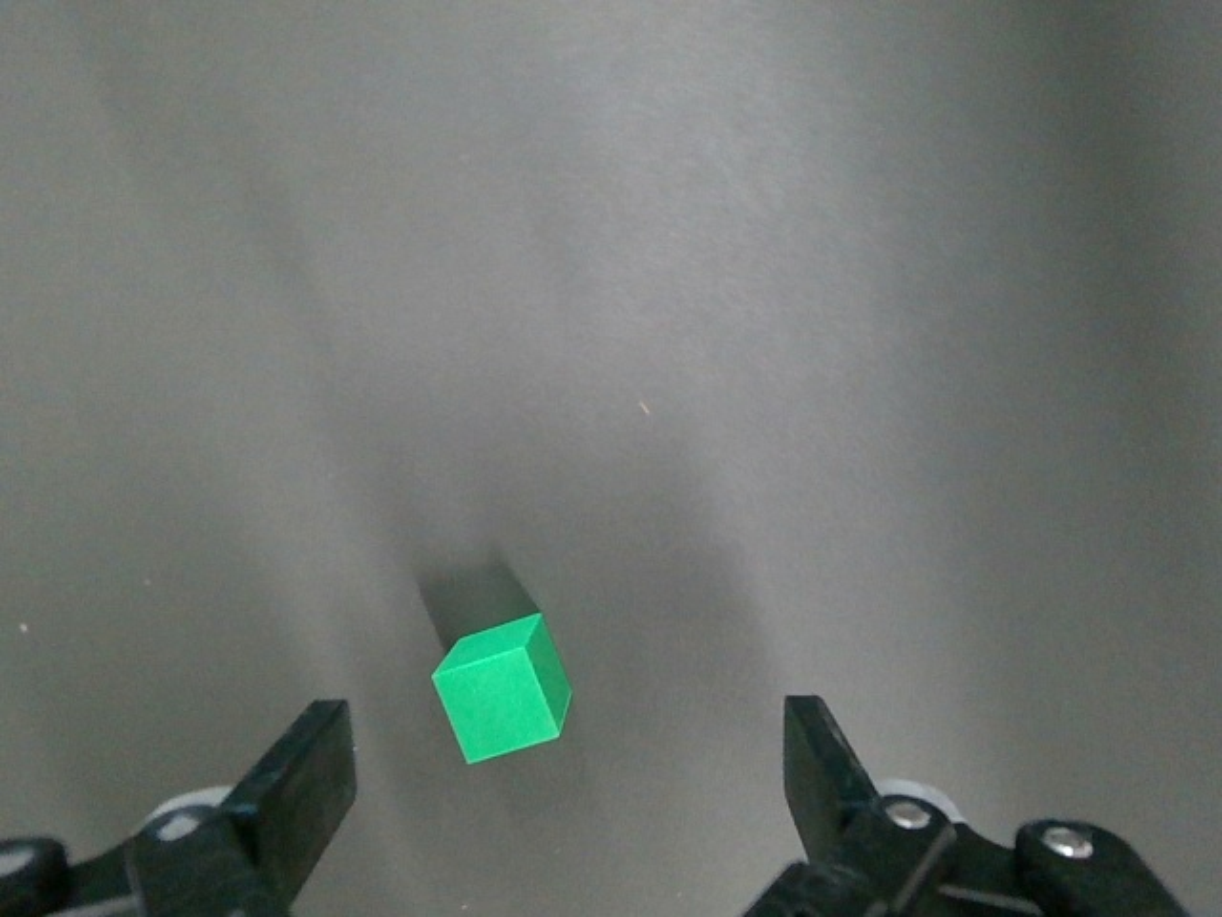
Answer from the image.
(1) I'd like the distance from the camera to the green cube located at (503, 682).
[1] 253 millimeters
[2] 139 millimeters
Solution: [1] 253 millimeters
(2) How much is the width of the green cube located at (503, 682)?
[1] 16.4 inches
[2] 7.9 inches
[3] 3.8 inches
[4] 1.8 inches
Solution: [4] 1.8 inches
